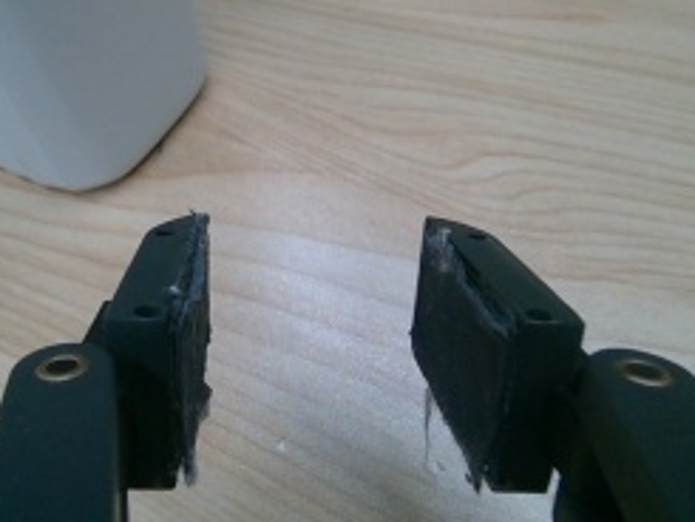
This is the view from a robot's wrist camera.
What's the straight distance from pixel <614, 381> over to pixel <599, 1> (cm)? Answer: roughly 18.1cm
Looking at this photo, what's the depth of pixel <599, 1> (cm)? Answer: roughly 21.4cm
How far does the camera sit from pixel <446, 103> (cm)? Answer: roughly 18.9cm
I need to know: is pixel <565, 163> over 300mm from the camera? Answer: no
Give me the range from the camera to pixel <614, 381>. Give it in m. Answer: roughly 0.073m
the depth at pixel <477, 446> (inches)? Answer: roughly 3.3in
